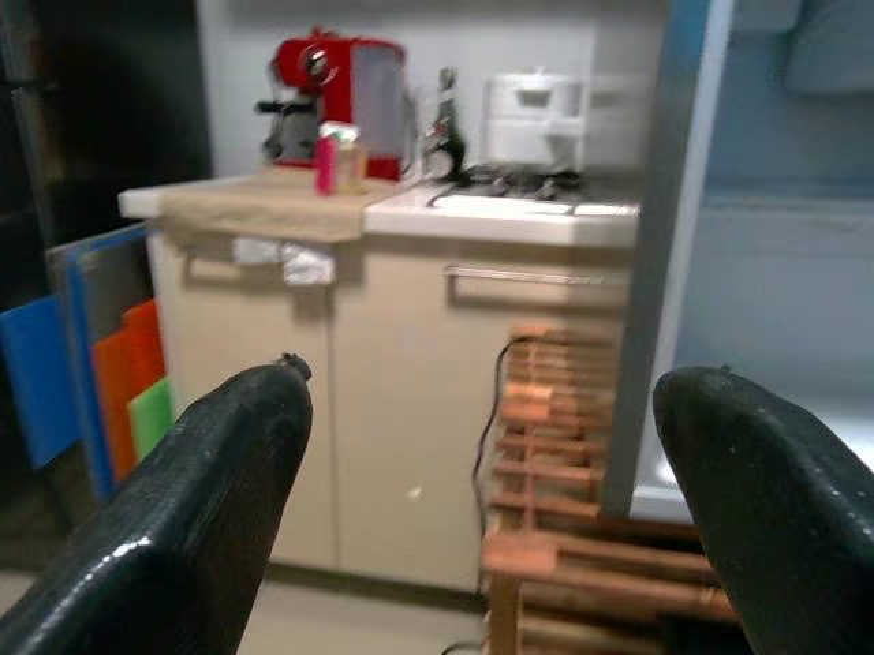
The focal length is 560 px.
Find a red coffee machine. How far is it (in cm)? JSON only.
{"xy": [344, 78], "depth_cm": 106.0}
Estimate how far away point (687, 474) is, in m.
0.092
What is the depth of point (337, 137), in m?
0.995
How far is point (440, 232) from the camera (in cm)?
81.7
